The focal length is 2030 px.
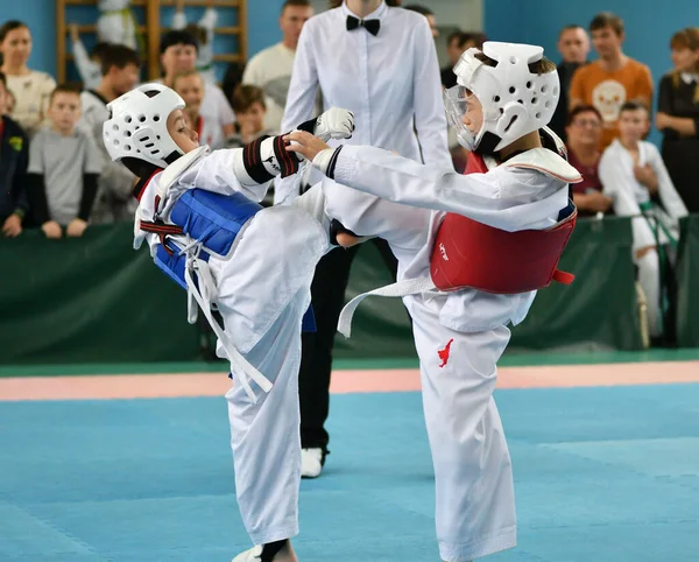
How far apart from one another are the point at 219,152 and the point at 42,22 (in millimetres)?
17222

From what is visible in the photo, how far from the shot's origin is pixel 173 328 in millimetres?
15028

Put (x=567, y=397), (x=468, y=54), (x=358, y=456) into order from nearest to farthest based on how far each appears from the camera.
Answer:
(x=468, y=54)
(x=358, y=456)
(x=567, y=397)

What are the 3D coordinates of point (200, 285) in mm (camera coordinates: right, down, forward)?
(-452, 12, 6169)

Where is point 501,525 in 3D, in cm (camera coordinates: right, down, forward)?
(45, 72, 602)

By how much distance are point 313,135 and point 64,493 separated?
130 inches

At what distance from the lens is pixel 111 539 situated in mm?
7221

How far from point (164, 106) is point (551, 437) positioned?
186 inches

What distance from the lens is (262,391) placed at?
6.18 meters

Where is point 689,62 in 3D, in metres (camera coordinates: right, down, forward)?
(2.86, -1.84, 17.10)

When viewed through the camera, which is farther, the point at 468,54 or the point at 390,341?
the point at 390,341

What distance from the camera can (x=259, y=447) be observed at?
6218 millimetres

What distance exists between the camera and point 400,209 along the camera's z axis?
5.88 metres

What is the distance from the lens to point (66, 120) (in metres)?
14.5

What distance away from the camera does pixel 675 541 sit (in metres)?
7.08

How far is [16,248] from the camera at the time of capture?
14520 millimetres

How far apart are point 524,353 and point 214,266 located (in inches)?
388

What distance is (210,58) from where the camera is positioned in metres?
22.3

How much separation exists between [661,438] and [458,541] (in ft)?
15.3

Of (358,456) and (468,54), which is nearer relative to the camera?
(468,54)

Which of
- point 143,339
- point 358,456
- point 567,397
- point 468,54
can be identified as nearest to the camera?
point 468,54

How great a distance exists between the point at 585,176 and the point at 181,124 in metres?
10.3

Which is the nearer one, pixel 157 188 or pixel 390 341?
pixel 157 188
